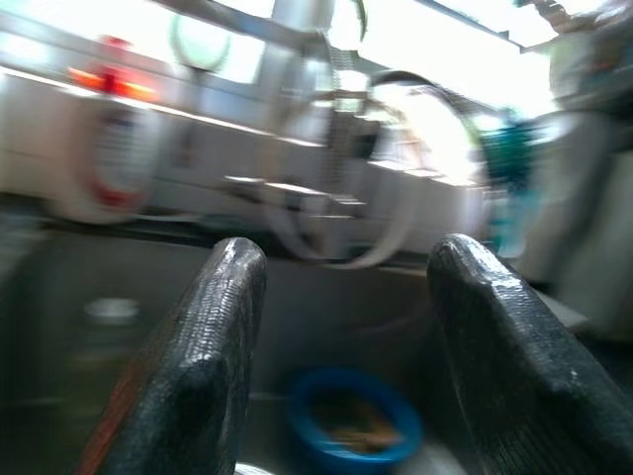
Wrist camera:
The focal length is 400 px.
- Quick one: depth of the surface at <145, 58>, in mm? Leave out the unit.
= 482
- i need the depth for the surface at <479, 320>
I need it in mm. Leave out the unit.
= 73
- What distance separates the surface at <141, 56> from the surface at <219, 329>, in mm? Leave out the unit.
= 523
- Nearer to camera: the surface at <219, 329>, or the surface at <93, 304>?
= surface at <219, 329>
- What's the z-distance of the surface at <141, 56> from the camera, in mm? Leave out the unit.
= 484
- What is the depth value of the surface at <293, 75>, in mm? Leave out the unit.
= 465
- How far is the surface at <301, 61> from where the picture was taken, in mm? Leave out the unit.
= 468
